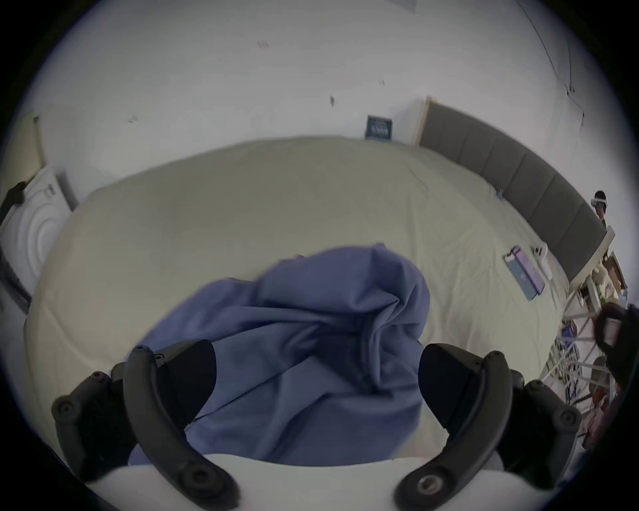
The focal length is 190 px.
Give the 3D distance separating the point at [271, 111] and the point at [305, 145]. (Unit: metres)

My estimate is 0.283 metres.

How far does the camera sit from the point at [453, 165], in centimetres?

That's 69.6 centimetres.

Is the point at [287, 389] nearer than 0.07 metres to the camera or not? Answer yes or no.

no

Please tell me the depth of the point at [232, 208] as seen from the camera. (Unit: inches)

That's 13.2 inches.

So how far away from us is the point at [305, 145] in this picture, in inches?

The point at [305, 145] sits about 25.3 inches away.

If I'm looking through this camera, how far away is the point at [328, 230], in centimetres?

I'd say 31.5 centimetres.

